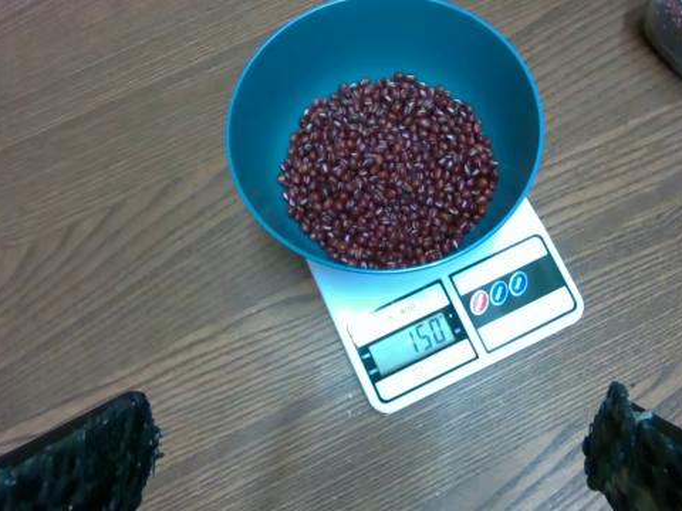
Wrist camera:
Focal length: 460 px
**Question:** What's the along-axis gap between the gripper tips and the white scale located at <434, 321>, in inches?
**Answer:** 6.9

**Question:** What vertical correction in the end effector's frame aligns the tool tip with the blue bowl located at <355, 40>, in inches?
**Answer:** up by 2.6

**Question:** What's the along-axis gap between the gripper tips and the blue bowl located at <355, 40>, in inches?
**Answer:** 9.7

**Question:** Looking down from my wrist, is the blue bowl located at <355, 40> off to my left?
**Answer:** Yep.

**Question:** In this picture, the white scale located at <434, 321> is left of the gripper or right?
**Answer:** right

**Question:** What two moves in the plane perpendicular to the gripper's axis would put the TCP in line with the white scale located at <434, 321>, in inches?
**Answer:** right by 1.3, down by 3.7

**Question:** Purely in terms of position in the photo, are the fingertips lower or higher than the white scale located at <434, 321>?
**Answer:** Lower.

